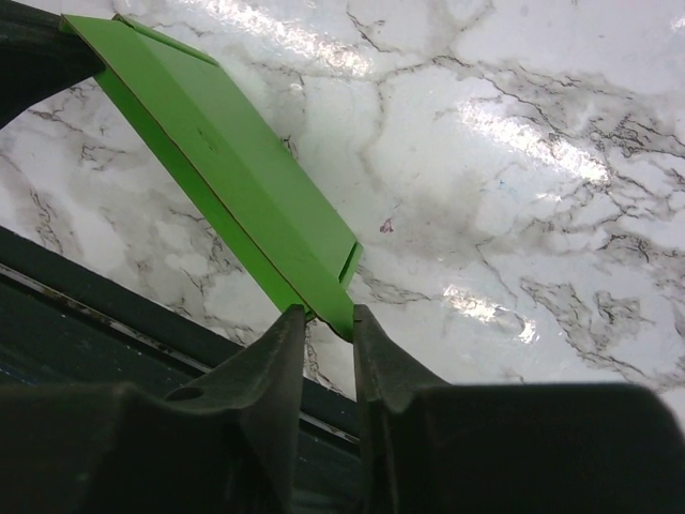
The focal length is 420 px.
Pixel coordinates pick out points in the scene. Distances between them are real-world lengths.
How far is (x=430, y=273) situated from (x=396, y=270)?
0.063 feet

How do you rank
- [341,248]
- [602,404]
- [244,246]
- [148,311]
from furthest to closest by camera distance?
[148,311] > [341,248] > [244,246] > [602,404]

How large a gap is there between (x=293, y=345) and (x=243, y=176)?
2.61 inches

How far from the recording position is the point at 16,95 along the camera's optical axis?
0.13 meters

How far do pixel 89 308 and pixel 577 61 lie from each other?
0.32 m

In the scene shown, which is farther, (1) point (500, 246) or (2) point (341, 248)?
(1) point (500, 246)

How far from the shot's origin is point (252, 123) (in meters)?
0.20

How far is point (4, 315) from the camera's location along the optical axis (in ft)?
0.92

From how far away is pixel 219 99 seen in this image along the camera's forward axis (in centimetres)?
18.2

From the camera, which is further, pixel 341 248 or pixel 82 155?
pixel 82 155

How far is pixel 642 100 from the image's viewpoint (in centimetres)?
20.2

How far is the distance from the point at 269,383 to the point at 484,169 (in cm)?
17.7

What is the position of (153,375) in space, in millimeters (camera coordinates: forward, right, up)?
(280, -129, -78)

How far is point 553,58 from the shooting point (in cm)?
20.2

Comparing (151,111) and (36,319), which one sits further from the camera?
(36,319)

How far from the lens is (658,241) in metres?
0.22

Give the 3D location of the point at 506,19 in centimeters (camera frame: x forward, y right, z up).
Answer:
(20.1, 7.8, 11.6)

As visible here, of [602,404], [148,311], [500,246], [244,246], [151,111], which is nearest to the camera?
[602,404]

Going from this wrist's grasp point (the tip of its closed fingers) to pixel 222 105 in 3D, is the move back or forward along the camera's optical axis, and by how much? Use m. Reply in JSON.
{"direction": "forward", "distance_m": 0.031}

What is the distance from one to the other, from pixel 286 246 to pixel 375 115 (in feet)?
0.35

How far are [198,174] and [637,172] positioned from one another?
8.27 inches

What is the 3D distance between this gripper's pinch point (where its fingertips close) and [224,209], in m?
0.05

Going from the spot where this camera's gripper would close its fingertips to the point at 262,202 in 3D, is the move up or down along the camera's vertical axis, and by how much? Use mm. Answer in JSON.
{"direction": "up", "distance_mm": 40}

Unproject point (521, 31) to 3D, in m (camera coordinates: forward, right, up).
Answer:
(0.201, 0.085, 0.110)

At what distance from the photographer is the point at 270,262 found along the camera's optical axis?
0.15 m

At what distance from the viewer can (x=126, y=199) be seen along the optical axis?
24.8 centimetres

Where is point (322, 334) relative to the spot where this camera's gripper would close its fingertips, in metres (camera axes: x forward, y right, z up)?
(0.106, -0.008, -0.026)
